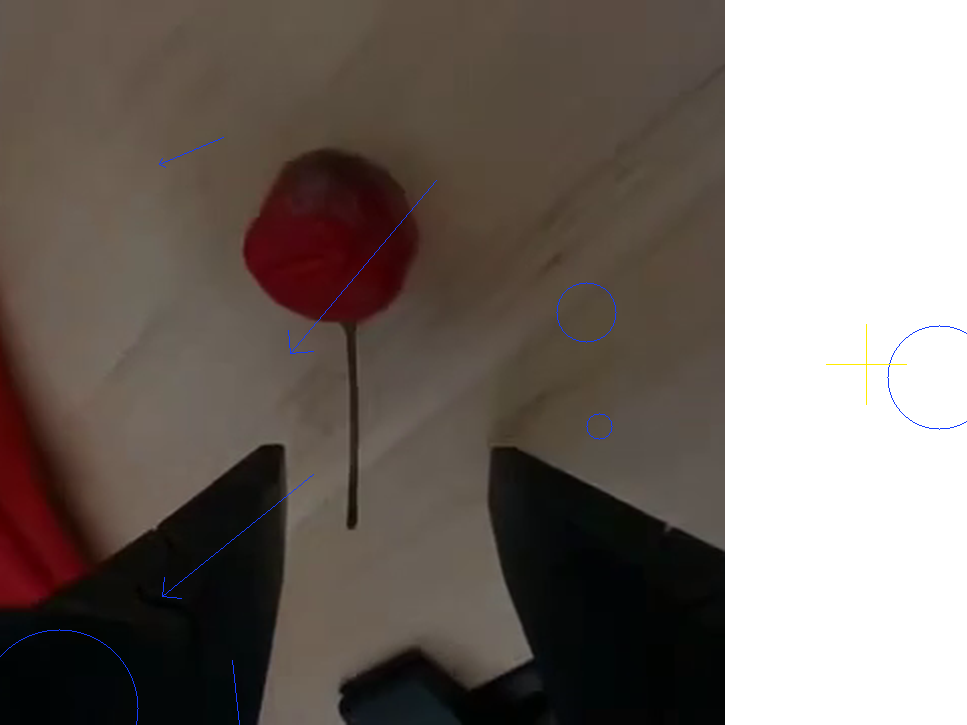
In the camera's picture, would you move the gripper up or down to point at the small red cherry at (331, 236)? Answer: up
